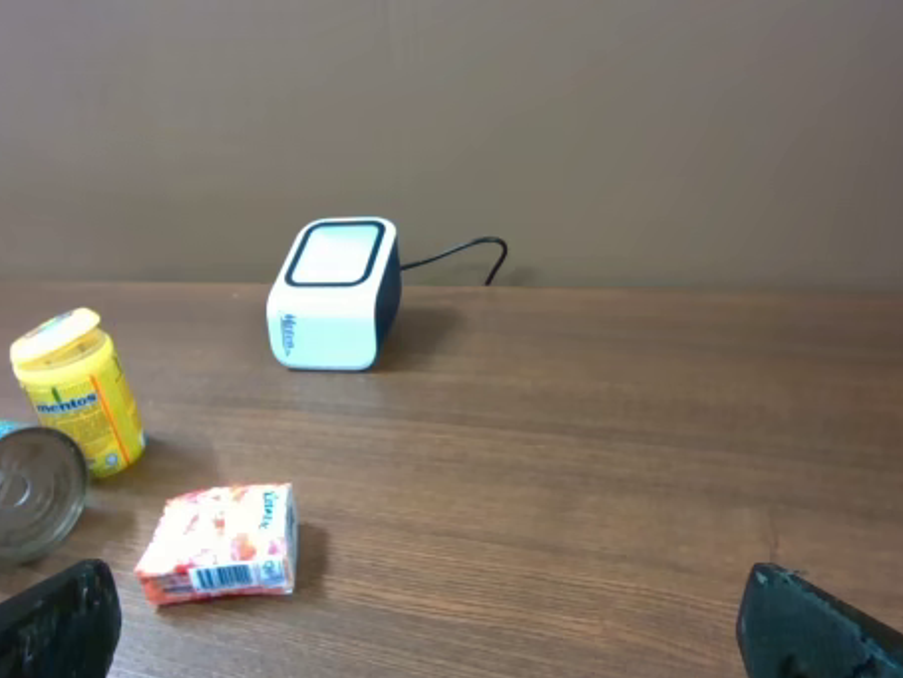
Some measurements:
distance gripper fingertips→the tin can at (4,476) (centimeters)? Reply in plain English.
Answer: From the fingertips, the distance to the tin can at (4,476) comes to 33.1 centimeters.
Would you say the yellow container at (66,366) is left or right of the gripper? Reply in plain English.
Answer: Relative to the gripper, the yellow container at (66,366) is on the left.
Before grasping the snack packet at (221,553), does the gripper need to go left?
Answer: yes
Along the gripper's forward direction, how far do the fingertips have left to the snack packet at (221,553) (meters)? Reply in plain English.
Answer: The approach depth from the fingertips to the snack packet at (221,553) is about 0.169 meters.
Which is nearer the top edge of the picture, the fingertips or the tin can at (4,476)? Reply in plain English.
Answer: The tin can at (4,476) is nearer the top of the picture than the fingertips.
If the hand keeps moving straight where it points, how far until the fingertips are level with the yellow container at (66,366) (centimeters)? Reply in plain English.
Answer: For the fingertips to be even with the yellow container at (66,366), the arm must advance 27.1 centimeters.
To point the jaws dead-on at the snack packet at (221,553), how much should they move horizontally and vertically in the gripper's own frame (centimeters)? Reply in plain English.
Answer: The in-plane displacement from the gripper axis to the snack packet at (221,553) amounts to 10.1 centimeters left and 14.4 centimeters down.
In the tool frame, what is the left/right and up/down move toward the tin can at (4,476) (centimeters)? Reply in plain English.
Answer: To center the tin can at (4,476) on the tool axis, the gripper moves 22.5 centimeters left and 12.6 centimeters down.
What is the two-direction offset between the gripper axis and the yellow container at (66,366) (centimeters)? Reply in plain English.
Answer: The in-plane displacement from the gripper axis to the yellow container at (66,366) amounts to 21.8 centimeters left and 9.3 centimeters down.
